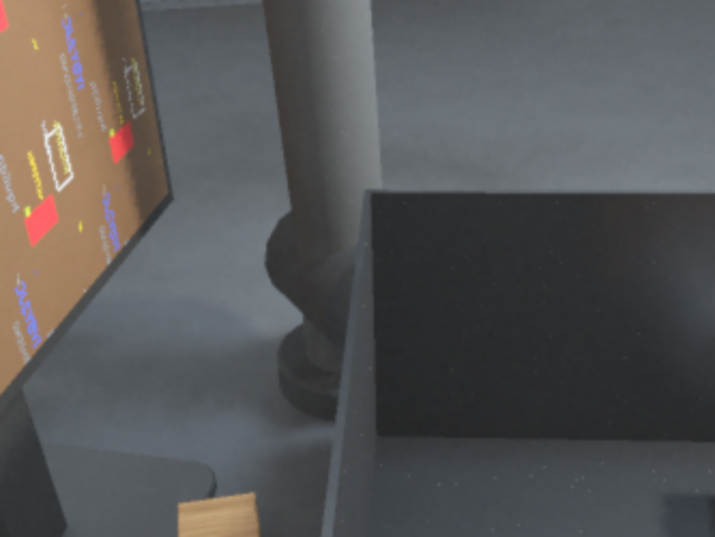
the point at [295, 28] z distance from camera	23 inches
distance camera to the point at [368, 181]	26 inches
shallower of the point at [615, 441] and the point at [419, 179]	the point at [615, 441]
the point at [490, 153] or the point at [252, 239] farther away	the point at [490, 153]
the point at [426, 447] distance to camera	27 inches
